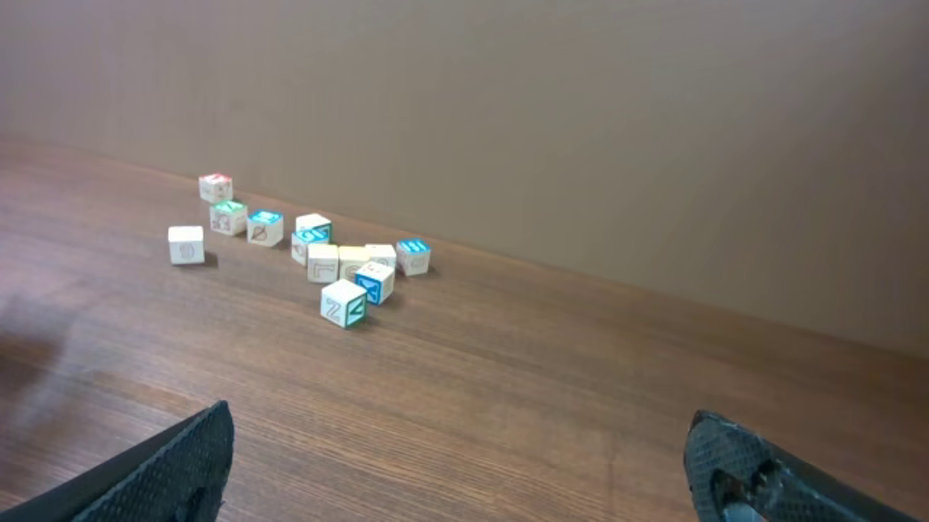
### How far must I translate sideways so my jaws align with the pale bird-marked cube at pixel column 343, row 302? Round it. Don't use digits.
left eleven centimetres

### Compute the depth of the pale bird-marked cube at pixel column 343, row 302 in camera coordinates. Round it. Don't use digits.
forty-two centimetres

